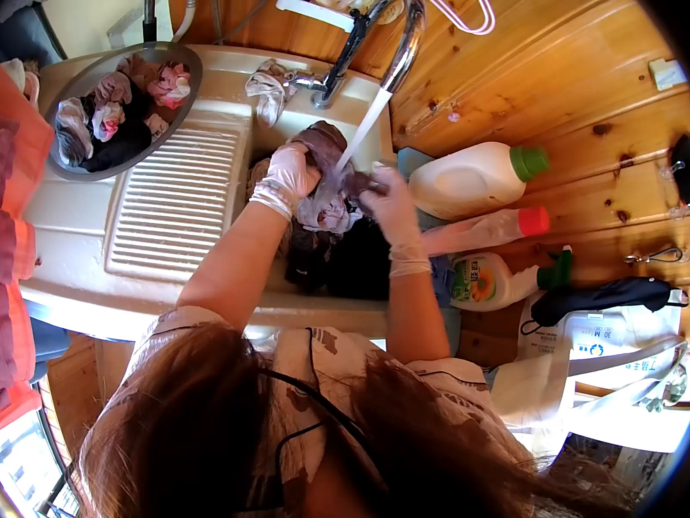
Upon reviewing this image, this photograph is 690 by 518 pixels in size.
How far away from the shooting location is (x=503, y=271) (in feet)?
1.400

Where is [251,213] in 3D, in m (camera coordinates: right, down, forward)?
(-0.125, -0.061, 0.337)

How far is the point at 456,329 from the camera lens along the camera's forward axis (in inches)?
21.34

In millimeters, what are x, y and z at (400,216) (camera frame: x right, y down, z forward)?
(83, -62, 382)

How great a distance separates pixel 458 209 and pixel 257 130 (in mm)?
474

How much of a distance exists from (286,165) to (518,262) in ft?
1.504

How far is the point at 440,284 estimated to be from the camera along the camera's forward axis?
51.7cm

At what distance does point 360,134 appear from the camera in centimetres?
32.8

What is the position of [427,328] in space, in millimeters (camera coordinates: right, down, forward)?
(118, 98, 357)

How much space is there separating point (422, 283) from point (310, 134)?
0.275m

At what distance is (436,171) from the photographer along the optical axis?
0.411 m

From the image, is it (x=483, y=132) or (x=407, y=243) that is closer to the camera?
(x=407, y=243)

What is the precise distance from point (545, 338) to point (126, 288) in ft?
2.305

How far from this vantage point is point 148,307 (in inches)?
13.92

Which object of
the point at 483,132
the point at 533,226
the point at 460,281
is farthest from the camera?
the point at 460,281

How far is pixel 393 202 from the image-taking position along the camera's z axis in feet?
1.285

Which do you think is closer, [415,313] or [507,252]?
[415,313]

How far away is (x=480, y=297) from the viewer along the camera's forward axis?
1.504ft

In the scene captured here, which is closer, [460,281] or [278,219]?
[278,219]

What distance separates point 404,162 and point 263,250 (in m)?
0.363

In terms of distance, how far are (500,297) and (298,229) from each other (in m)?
0.460

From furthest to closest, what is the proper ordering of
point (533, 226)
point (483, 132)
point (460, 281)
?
1. point (460, 281)
2. point (483, 132)
3. point (533, 226)

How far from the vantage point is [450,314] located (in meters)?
0.532
